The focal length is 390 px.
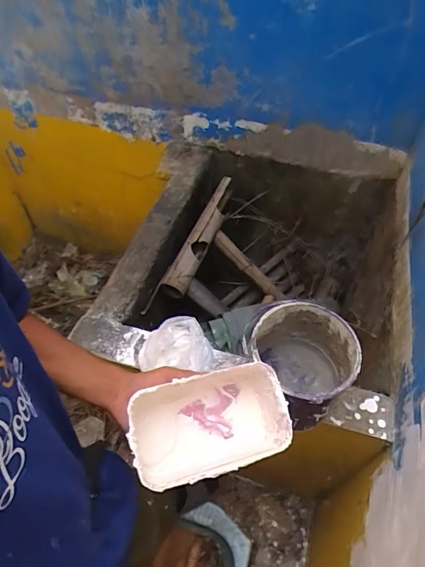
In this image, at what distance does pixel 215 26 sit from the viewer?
1.035 metres

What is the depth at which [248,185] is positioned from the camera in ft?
4.809

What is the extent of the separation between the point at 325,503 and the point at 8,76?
5.898 feet

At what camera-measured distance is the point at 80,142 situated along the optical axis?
1539mm

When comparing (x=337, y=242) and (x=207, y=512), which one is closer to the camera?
(x=207, y=512)

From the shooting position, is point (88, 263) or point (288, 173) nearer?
point (288, 173)

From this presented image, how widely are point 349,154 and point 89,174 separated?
3.434 ft

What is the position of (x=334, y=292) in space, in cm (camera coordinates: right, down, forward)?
(56.0, 4.2, 178.4)

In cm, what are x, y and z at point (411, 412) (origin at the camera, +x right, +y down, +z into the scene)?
(37.5, 24.3, 73.4)

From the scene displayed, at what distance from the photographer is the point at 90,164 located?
5.304ft

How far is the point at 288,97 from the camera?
4.017 ft

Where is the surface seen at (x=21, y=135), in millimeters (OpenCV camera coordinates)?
(-793, -615, 1614)

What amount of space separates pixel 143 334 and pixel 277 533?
2.922 ft

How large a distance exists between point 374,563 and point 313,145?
45.50 inches

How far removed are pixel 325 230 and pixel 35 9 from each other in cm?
119.5

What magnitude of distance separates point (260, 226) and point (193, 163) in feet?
1.333

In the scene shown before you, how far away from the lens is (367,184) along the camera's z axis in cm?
133.8

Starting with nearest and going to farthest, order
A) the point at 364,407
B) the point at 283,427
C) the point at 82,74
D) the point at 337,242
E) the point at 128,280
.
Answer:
the point at 283,427, the point at 364,407, the point at 128,280, the point at 82,74, the point at 337,242

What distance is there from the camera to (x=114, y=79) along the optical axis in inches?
50.36

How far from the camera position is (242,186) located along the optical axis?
147.7 centimetres

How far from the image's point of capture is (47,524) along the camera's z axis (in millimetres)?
362

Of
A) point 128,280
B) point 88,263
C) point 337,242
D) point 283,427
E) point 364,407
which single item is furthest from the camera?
point 88,263
